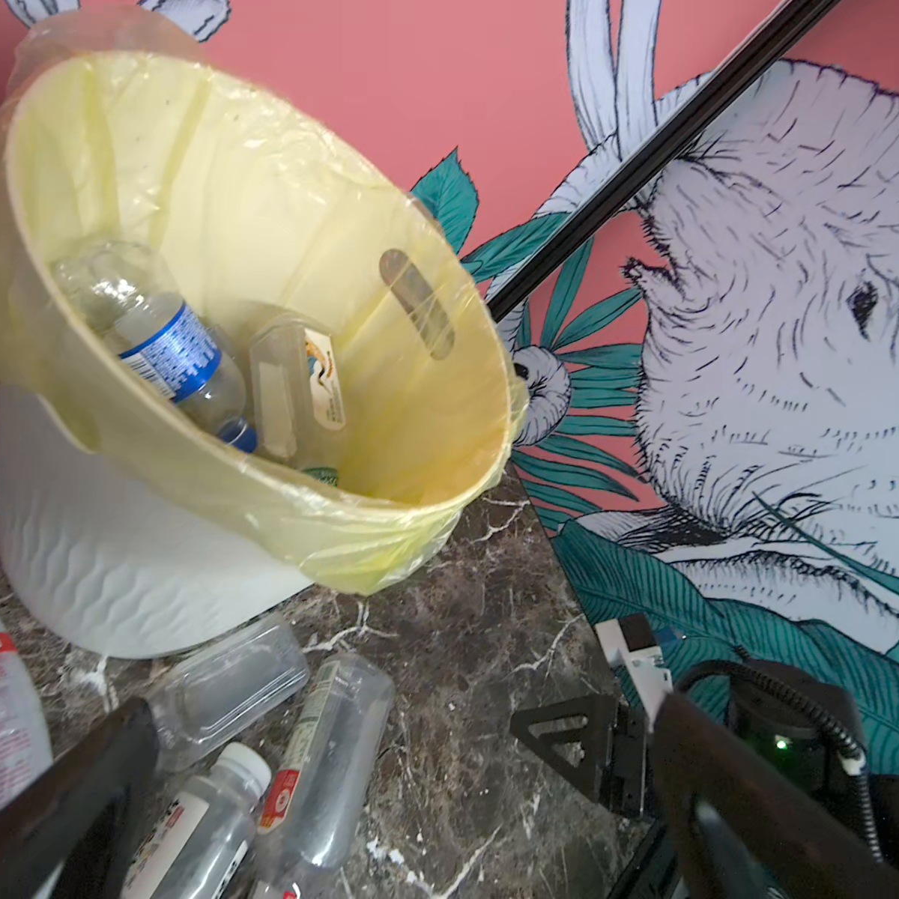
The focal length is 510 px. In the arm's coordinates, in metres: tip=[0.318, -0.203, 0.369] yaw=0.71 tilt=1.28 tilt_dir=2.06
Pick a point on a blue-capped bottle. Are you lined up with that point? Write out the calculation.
Blue-capped bottle: at (117, 282)
Where the gripper would land if it went straight down: (60, 860)
Offset right in the picture ≈ -0.099 m, ignoring height (the point only appears right of the landing spot because of the viewpoint)
Offset up in the picture ≈ 0.230 m
Picture right, in the arm's axes = (cos(yaw), sin(yaw)) = (cos(0.71), sin(0.71)) = (0.758, 0.652)
Picture up, in the arm's axes = (-sin(yaw), cos(yaw)) = (-0.652, 0.758)
Move = offset right · picture right + offset up · picture up = -0.099 · (0.758, 0.652) + 0.230 · (-0.652, 0.758) = (-0.225, 0.110) m
Goal = tip + move = (0.318, -0.203) + (-0.225, 0.110) = (0.093, -0.093) m
Length of the move = √((-0.225)² + 0.110²) = 0.250 m
Lined up (within 0.02 m)? 0.250 ≥ 0.02, so no
